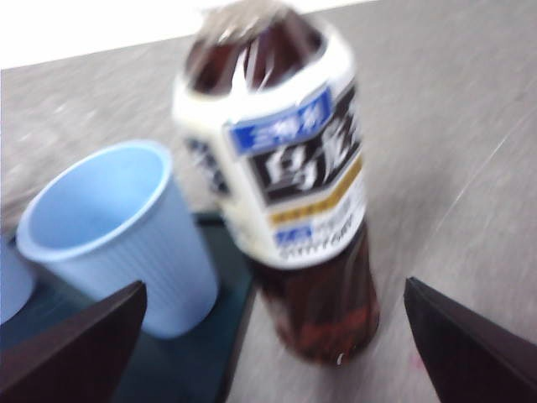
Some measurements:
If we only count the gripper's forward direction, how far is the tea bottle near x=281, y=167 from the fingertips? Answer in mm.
13 mm
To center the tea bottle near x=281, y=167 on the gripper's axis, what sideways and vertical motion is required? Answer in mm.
1 mm right, 38 mm up
